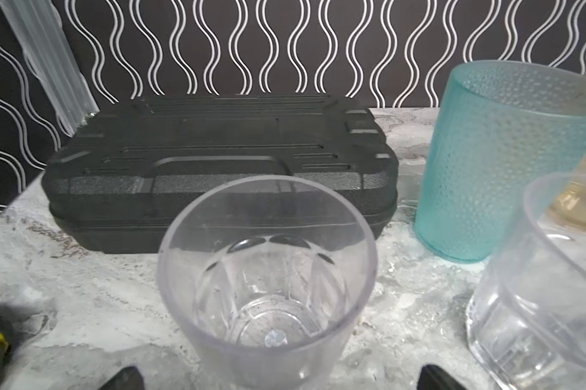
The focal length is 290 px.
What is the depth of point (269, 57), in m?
0.417
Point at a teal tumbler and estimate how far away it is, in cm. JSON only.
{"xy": [524, 117], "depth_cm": 13.8}
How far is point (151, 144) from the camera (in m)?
0.210
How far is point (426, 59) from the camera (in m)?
0.417
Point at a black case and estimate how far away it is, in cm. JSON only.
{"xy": [157, 149], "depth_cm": 20.5}
